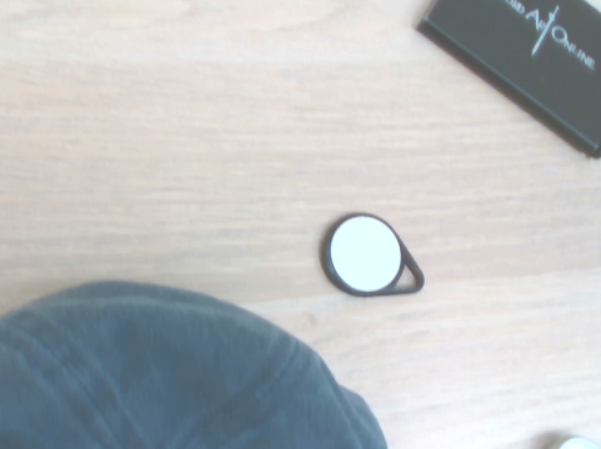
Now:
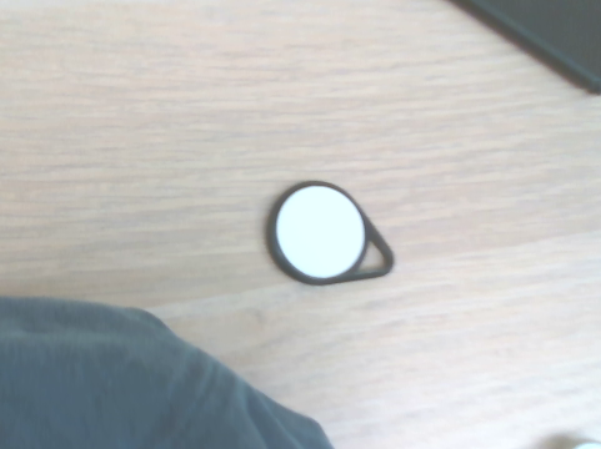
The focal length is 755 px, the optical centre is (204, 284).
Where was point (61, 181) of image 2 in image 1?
[160, 200]
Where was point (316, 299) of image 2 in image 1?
[359, 309]
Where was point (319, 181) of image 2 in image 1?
[366, 213]
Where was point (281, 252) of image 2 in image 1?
[333, 268]
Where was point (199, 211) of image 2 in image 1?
[267, 231]
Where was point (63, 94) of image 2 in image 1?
[165, 131]
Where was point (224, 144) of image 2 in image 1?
[290, 178]
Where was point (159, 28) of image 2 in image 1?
[243, 82]
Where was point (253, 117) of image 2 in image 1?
[314, 158]
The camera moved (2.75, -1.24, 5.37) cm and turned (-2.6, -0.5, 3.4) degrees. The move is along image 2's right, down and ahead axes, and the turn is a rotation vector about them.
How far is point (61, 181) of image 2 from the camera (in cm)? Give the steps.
In image 1: (160, 200)
Lens distortion: small
With the camera's turn undone = (160, 200) rotated by (2.6, 0.5, -3.4) degrees = (160, 168)
Disparity in x = 160 - 61 = 99 px
Pixels from centre = 160 - 204 = -44 px
Depth = (focal length * move right - pixels from centre * move ahead) / disparity = (755 * 2.75 - (-44) * 5.37) / 99 = (2076.25 - (-236.28)) / 99 = 2312.53 / 99 = 23.4 cm
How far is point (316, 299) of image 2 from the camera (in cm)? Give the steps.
In image 1: (359, 309)
Lens distortion: small
With the camera's turn undone = (359, 309) rotated by (2.6, 0.5, -3.4) degrees = (366, 265)
Disparity in x = 366 - 316 = 50 px
Pixels from centre = 366 - 204 = 162 px
Depth = (focal length * move right - pixels from centre * move ahead) / disparity = (755 * 2.75 - 162 * 5.37) / 50 = (2076.25 - 869.94) / 50 = 1206.31 / 50 = 24.1 cm
